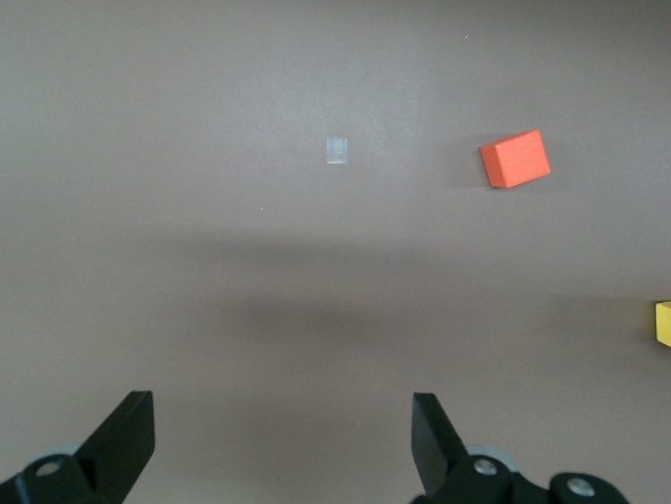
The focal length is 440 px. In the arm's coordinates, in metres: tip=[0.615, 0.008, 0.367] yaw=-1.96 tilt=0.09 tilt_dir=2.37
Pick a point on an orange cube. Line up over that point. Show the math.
Orange cube: pixel (516, 160)
Going straight down, the gripper lands at: (313, 235)
Offset right in the picture ≈ 0.221 m
Offset up in the picture ≈ 0.086 m
Picture right, in the arm's axes = (cos(yaw), sin(yaw)) = (cos(-1.96), sin(-1.96)) = (-0.379, -0.925)
Picture up, in the arm's axes = (-sin(yaw), cos(yaw)) = (0.925, -0.379)
Move = offset right · picture right + offset up · picture up = 0.221 · (-0.379, -0.925) + 0.086 · (0.925, -0.379) = (-0.004, -0.237) m
Target = tip + move = (0.615, 0.008) + (-0.004, -0.237) = (0.611, -0.229) m
Length of the move = √((-0.004)² + (-0.237)²) = 0.237 m
Lined up already (within 0.02 m)? 0.237 ≥ 0.02, so no
